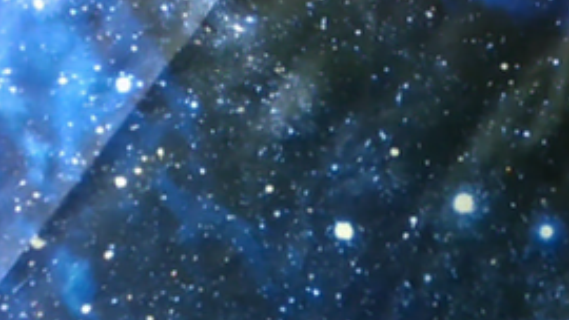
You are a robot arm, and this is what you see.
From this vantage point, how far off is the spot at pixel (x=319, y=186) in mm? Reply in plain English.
Depth: 420mm.
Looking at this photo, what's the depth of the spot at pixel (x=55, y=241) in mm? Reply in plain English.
Depth: 428mm.
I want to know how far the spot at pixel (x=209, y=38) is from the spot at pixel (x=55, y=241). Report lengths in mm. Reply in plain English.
Around 113mm, point to point.
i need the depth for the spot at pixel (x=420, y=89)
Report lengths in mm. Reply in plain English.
Around 419mm.
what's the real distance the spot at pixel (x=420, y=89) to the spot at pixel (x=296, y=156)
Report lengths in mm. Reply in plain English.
About 62mm apart.
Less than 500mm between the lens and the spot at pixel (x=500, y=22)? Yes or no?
yes
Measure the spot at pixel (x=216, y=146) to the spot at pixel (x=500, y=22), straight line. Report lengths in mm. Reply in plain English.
About 136mm.
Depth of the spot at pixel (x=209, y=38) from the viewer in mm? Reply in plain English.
Close to 427mm.
